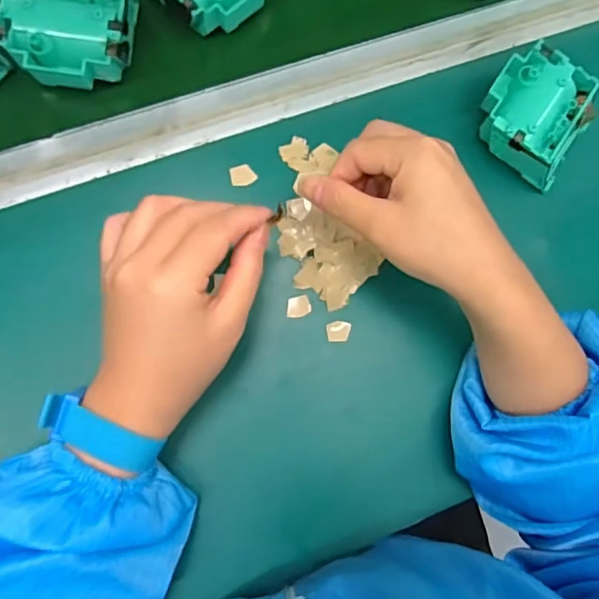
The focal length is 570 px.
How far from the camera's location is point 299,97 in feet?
1.408

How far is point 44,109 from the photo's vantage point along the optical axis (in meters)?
0.419

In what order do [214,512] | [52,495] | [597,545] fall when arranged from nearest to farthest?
[52,495], [597,545], [214,512]

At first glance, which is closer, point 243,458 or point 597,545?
point 597,545

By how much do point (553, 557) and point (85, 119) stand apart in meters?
0.436

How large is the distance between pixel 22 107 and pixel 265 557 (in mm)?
351

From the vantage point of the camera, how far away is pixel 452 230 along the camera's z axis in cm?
31.3

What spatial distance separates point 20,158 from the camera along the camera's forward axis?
40.8cm

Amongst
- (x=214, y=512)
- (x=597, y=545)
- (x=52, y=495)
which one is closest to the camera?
(x=52, y=495)

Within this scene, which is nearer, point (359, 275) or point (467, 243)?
point (467, 243)

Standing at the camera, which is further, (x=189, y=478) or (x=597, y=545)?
(x=189, y=478)

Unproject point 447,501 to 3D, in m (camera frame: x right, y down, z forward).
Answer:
(0.107, 0.145, 0.394)

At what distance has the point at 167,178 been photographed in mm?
413

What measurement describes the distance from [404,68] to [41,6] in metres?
0.249

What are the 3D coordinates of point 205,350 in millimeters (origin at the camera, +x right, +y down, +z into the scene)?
(-50, 29, 315)

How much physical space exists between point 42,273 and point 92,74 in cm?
13.6

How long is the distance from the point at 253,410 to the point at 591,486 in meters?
0.222

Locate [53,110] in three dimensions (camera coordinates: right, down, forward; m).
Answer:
(-0.170, -0.130, 0.421)

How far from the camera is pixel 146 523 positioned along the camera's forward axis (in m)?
0.316

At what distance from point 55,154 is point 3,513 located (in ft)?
0.780

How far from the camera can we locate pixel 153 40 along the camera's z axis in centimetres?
42.9

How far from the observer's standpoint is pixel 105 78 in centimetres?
41.2

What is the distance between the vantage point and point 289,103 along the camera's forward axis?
428mm
